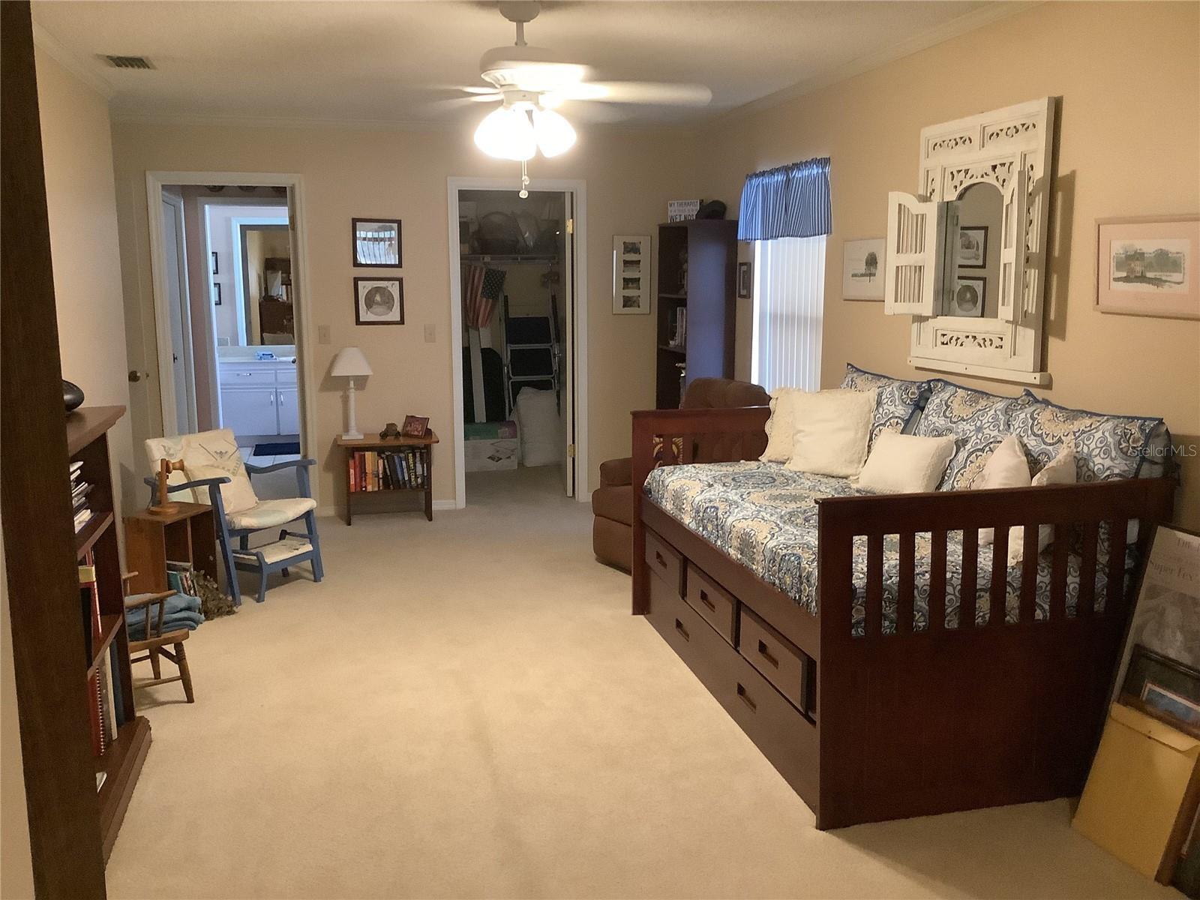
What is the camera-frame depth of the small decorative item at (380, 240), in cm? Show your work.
Edges: (352, 243), (401, 243)
Actual span across the line of sight ~ 30.7 cm
Apparent span = 401 - 352 = 49 px
Focal length ~ 1070 px
Distance = focal length * actual span / apparent span = 1070 * 30.7 / 49 = 670.4 cm
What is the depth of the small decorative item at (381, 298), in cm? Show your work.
Edges: (354, 301), (403, 301)
Actual span across the line of sight ~ 30.7 cm
Apparent span = 403 - 354 = 49 px
Distance = focal length * actual span / apparent span = 1070 * 30.7 / 49 = 670.4 cm
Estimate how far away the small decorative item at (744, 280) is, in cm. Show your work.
Edges: (745, 261), (744, 299)
Actual span across the line of sight ~ 21.8 cm
Apparent span = sqrt((745 - 744)**2 + (299 - 261)**2) = 38 px
Distance = focal length * actual span / apparent span = 1070 * 21.8 / 38 = 613.8 cm
